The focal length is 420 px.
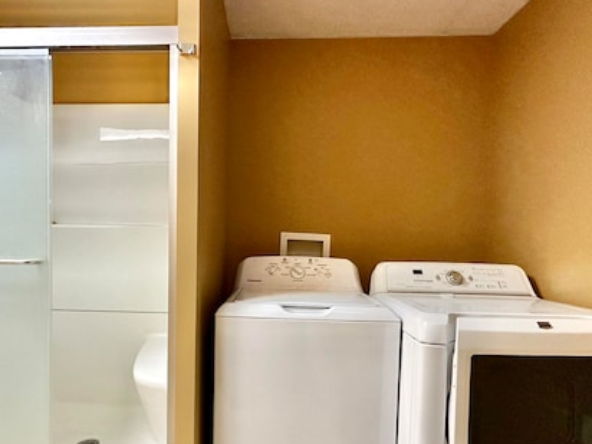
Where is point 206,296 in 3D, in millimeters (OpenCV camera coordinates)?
(-336, 279, 1499)

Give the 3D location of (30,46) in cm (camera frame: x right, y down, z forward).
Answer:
(-94, -61, 144)

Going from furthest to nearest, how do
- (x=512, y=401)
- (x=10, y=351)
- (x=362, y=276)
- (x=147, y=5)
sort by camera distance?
(x=362, y=276)
(x=147, y=5)
(x=10, y=351)
(x=512, y=401)

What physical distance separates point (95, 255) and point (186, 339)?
1094 millimetres

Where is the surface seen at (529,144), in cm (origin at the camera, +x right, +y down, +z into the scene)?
(100, -32, 196)

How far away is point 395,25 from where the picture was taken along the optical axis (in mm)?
2201

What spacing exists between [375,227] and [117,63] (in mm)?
1577

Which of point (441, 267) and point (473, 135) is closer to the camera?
point (441, 267)

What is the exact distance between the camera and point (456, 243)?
2297mm

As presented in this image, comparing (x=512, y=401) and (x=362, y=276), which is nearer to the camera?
(x=512, y=401)

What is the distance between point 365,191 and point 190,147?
118cm

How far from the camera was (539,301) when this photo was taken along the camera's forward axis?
5.61ft

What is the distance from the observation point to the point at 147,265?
2121 millimetres

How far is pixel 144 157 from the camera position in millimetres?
2150

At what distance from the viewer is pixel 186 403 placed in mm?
1285

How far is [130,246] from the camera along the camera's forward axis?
2126 mm

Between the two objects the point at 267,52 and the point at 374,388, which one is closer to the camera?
the point at 374,388

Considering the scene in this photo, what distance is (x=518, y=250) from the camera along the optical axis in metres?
2.02

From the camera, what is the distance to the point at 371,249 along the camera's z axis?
226cm

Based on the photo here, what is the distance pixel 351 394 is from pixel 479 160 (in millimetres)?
1502

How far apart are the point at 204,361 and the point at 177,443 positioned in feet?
0.92

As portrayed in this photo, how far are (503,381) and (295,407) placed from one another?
62 centimetres

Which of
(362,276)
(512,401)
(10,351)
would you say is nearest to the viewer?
(512,401)
